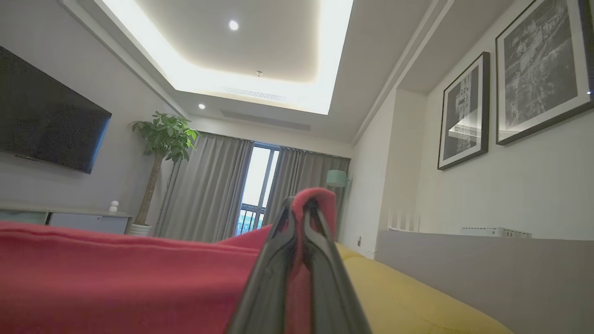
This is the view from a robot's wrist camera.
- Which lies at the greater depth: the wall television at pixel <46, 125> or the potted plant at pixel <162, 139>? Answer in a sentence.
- The potted plant is more distant.
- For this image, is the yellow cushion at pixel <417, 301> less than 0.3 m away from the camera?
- nope
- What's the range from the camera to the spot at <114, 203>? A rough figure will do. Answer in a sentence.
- The depth is 2.7 m.
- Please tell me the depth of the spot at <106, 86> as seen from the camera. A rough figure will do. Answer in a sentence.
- That's 2.5 m.
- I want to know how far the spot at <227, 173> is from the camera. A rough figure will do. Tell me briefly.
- Roughly 3.9 m.
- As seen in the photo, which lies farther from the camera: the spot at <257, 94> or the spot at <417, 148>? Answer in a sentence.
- The spot at <257, 94> is further.
